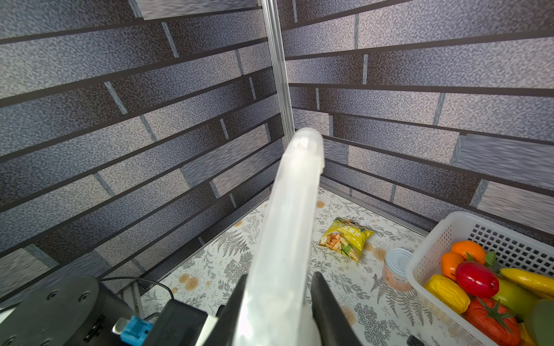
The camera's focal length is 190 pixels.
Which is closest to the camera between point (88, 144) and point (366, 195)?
The nearer one is point (88, 144).
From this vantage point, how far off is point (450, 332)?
Close to 0.402 m.
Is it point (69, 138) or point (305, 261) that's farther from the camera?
Point (69, 138) is further.
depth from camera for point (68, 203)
Point (68, 203) sits about 0.462 m away.
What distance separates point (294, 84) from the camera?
Depth: 0.736 m.
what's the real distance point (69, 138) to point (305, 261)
Roughly 0.611 m in a straight line.
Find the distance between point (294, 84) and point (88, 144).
Somewhere around 0.633 m.
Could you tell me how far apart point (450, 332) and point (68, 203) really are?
That's roughly 0.897 m.
